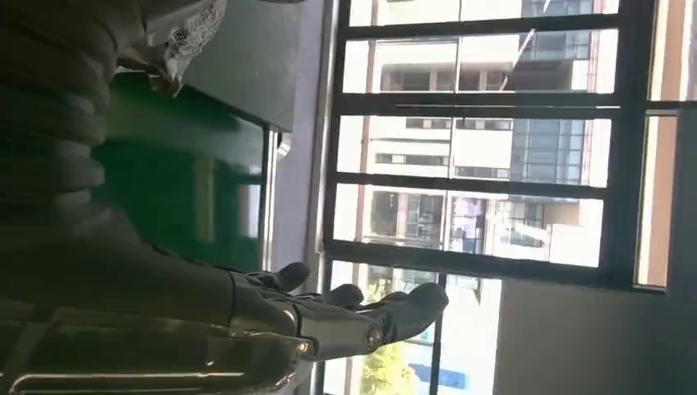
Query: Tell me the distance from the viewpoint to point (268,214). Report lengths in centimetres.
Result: about 71.2 centimetres
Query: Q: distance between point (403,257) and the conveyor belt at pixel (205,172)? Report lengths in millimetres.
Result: about 2186 millimetres
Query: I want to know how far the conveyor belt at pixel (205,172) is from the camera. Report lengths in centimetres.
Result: about 53.1 centimetres
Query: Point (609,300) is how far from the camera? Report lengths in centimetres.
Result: about 201.5 centimetres
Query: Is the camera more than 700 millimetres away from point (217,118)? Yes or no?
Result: no
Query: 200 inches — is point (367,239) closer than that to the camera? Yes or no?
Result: yes
